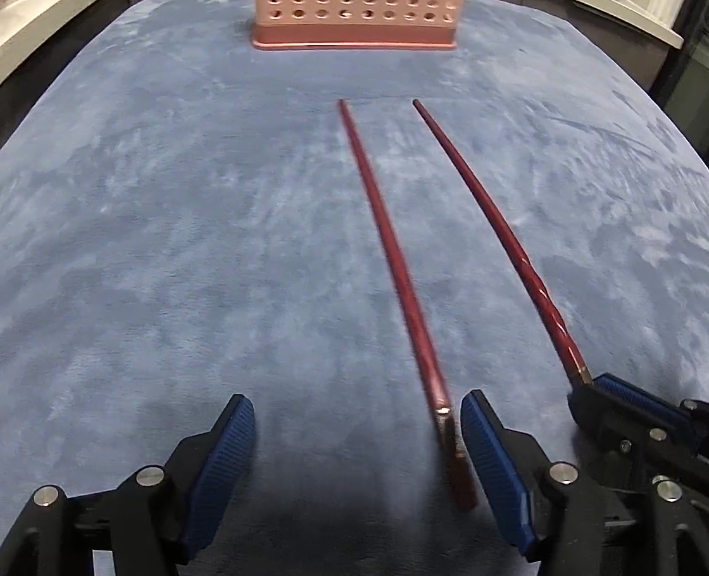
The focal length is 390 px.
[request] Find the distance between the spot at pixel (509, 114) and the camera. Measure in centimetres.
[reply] 25.4 cm
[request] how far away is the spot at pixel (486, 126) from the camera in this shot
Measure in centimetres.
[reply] 24.1 cm
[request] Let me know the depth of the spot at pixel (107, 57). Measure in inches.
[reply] 11.0 in
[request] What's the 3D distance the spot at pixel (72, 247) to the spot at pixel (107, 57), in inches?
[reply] 10.2 in
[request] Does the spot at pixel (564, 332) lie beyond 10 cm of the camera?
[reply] Yes
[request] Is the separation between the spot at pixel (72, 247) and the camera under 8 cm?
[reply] No
